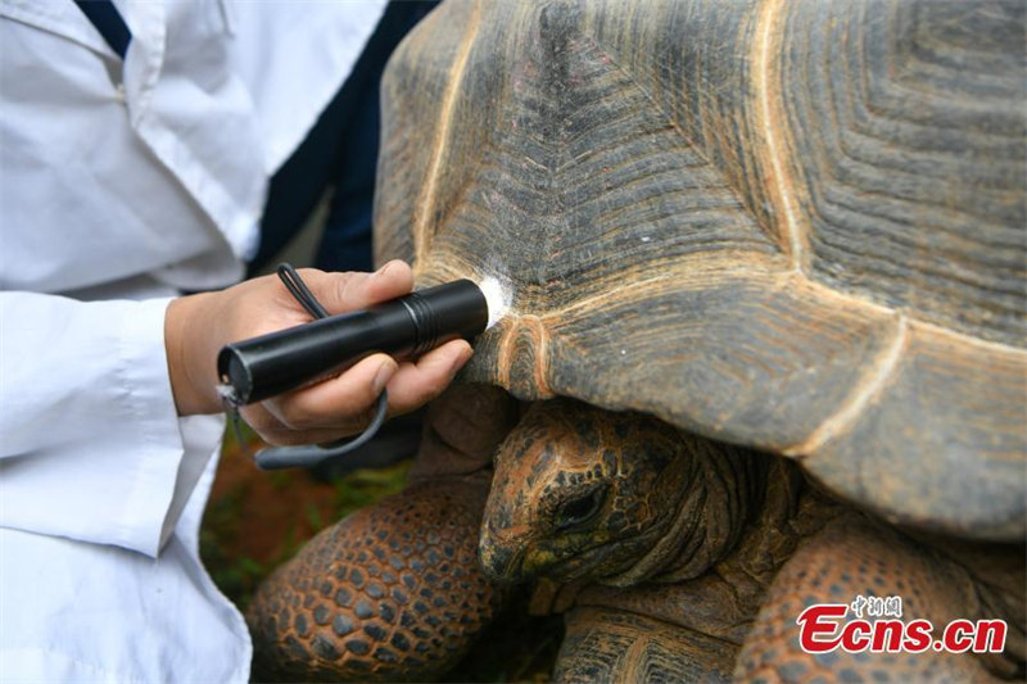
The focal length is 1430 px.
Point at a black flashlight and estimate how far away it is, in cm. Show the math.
Position in the image: (351, 342)
Endpoints: (222, 377), (487, 300)
Size in the image = sqrt((487 - 222)**2 + (377 - 300)**2) = 276 px
Physical size ~ 12.5 cm
Distance = focal length * physical size / size in the image = 1430 * 12.5 / 276 = 64.8 cm
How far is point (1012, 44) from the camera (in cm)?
63.2
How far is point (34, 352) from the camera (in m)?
0.779
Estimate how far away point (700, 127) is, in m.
0.696
